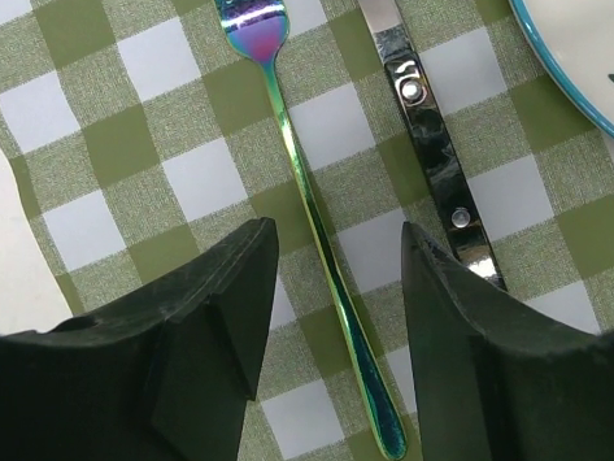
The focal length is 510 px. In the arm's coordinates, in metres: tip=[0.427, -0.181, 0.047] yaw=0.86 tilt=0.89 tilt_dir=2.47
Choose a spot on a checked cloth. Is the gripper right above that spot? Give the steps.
Checked cloth: at (134, 127)
Going straight down, the gripper lands at: (345, 216)
Error right in the picture ≈ -0.078 m
Error up in the picture ≈ 0.032 m
Picture right, in the arm's axes = (cos(yaw), sin(yaw)) = (cos(0.86), sin(0.86)) = (0.652, 0.758)
Picture up, in the arm's axes = (-sin(yaw), cos(yaw)) = (-0.758, 0.652)
Move = error right × picture right + error up × picture up = -0.078 × (0.652, 0.758) + 0.032 × (-0.758, 0.652) = (-0.075, -0.038) m
Goal = tip + move = (0.427, -0.181) + (-0.075, -0.038) = (0.352, -0.219) m
Distance to move = √((-0.075)² + (-0.038)²) = 0.084 m
Lined up (within 0.02 m)? 0.084 ≥ 0.02, so no
